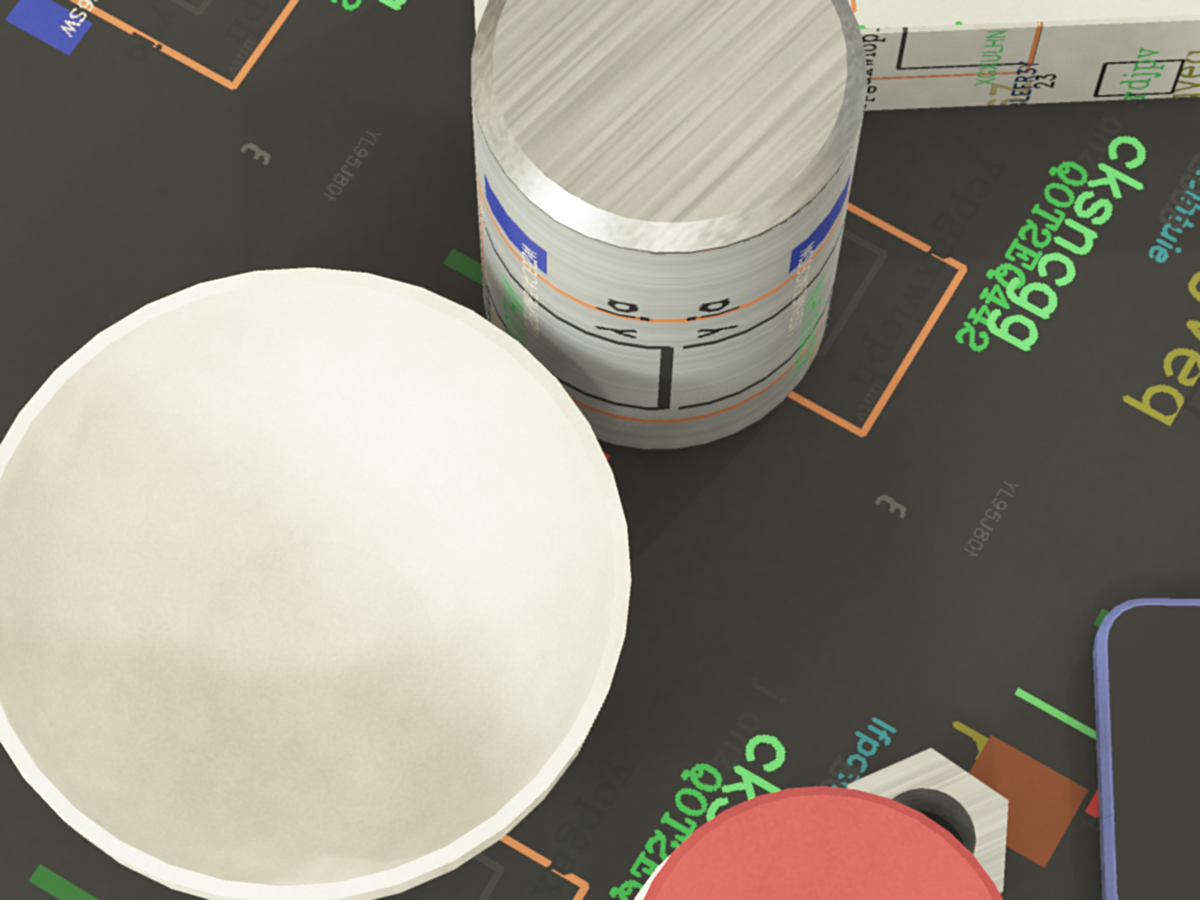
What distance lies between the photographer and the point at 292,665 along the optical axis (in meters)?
0.72

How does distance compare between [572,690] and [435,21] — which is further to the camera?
[435,21]

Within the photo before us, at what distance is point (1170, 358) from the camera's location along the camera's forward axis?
0.75m

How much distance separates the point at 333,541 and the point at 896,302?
132 millimetres

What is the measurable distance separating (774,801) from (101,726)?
0.17m

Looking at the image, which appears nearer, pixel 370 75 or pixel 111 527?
pixel 111 527

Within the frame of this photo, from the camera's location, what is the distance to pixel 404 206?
2.493ft

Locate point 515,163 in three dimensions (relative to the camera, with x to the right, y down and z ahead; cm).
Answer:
(-1.6, -5.3, 64.4)

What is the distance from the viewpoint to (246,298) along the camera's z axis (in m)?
0.70

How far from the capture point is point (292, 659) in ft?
2.36

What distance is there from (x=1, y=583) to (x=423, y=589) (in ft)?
0.29

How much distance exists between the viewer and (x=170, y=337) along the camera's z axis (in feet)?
2.29

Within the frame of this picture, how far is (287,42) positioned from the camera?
2.539 ft

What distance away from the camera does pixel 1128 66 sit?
75.5cm

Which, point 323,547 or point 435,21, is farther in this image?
point 435,21

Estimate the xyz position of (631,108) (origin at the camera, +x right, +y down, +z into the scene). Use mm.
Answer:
(6, -63, 647)

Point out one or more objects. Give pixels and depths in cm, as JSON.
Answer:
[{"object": "bowl", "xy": [303, 587], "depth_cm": 72.5}]
